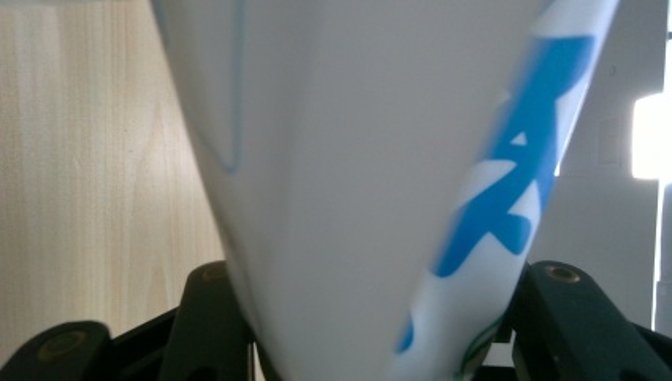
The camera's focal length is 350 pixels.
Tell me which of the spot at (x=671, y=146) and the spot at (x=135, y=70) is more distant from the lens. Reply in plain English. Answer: The spot at (x=671, y=146), it's more distant.
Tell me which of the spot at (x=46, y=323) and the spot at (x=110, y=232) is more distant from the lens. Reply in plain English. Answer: The spot at (x=110, y=232), it's more distant.
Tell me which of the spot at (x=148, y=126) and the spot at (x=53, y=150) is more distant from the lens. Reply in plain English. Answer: The spot at (x=148, y=126), it's more distant.
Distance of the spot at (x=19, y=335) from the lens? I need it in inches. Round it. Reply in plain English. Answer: The camera is 5 inches from the spot at (x=19, y=335).
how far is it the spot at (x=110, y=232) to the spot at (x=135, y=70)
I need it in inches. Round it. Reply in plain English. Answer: Approximately 3 inches.
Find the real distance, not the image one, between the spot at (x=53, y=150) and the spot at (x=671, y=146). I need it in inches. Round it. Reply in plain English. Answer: Roughly 43 inches in a straight line.
